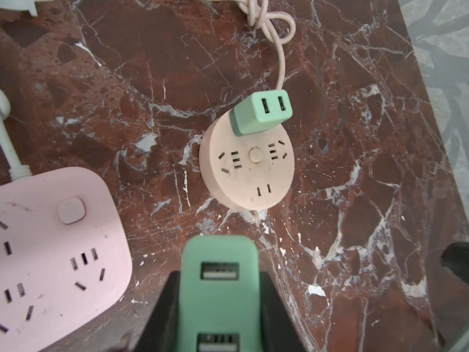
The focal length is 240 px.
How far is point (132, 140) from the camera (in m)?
0.224
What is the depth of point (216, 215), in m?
0.245
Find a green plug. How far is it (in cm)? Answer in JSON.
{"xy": [263, 111], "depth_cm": 20.3}
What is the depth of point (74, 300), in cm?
16.0
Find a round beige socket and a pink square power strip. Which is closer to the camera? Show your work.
Round beige socket: pixel (246, 165), depth ≈ 23.8 cm
Pink square power strip: pixel (29, 262), depth ≈ 15.3 cm
Compare the depths: 15.3 < 23.8
Closer: pink square power strip
